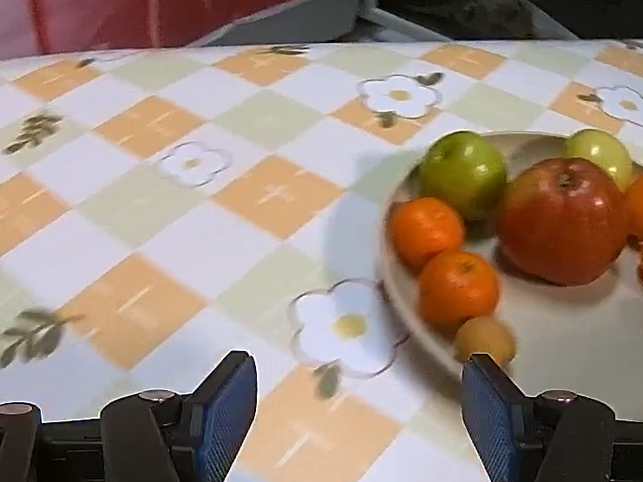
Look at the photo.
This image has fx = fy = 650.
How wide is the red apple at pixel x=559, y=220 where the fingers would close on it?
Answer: about 6 cm
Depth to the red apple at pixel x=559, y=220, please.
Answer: about 29 cm
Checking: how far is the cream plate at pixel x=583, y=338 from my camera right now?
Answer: about 30 cm
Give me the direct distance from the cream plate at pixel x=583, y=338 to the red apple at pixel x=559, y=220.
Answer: about 6 cm
